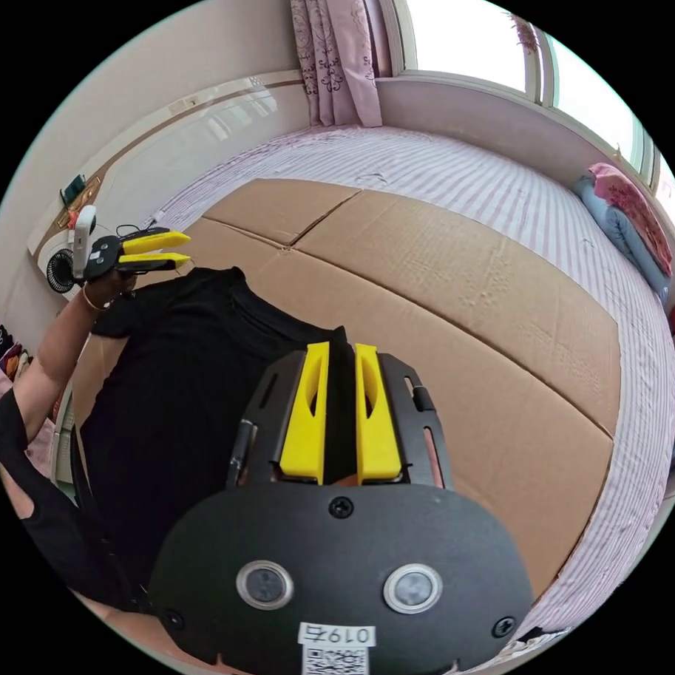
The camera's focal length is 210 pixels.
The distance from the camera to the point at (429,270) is 13.6 in.
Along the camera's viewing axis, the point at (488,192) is 20.4 in out.
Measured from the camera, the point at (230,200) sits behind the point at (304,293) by 12.2 in.
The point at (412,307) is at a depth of 12.5 in.
